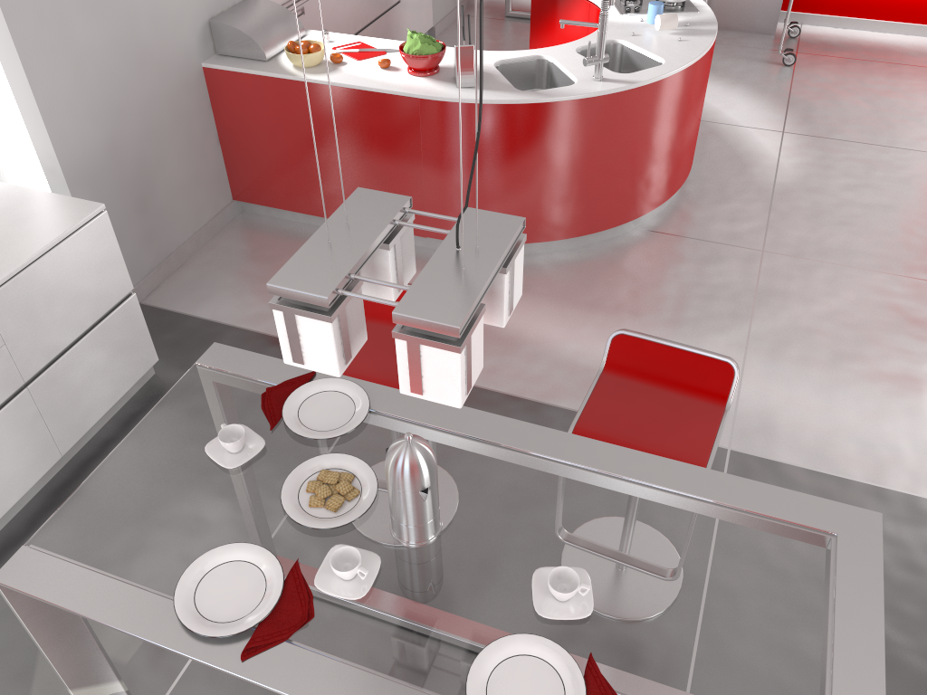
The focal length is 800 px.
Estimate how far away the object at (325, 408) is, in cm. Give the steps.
Edges: (282, 409), (369, 409)
True size ≈ 21.5 cm
Size in pixels = 369 − 282 = 87 px
Distance from the camera = focal length × true size ÷ size in pixels = 800 × 21.5 ÷ 87 = 197.7 cm
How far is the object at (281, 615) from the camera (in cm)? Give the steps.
Edges: (299, 564), (242, 661)
True size ≈ 22.0 cm
Size in pixels = √((299 − 242)² + (661 − 564)²) = 113 px
Distance from the camera = focal length × true size ÷ size in pixels = 800 × 22.0 ÷ 113 = 155.8 cm
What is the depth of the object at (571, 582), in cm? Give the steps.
Edges: (547, 586), (590, 586)
True size ≈ 8.3 cm
Size in pixels = 590 − 547 = 43 px
Distance from the camera = focal length × true size ÷ size in pixels = 800 × 8.3 ÷ 43 = 154.4 cm
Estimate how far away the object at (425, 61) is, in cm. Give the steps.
Edges: (399, 51), (445, 51)
True size ≈ 22.6 cm
Size in pixels = 445 − 399 = 46 px
Distance from the camera = focal length × true size ÷ size in pixels = 800 × 22.6 ÷ 46 = 393.0 cm
